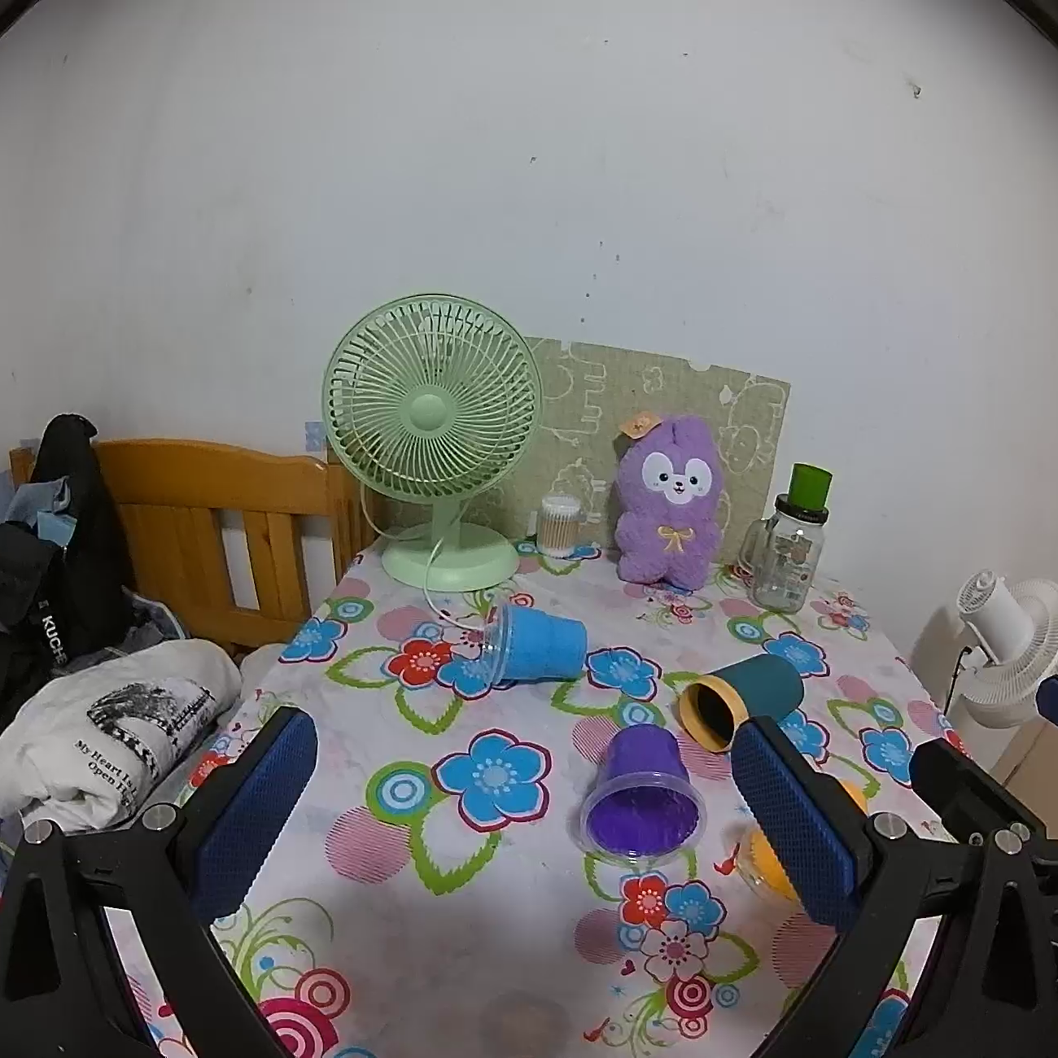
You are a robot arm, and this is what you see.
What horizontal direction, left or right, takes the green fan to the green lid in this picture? right
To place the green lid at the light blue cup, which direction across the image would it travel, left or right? left
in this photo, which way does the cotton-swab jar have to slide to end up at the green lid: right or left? right
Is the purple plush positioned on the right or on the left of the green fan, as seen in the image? right
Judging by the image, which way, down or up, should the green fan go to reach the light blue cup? down
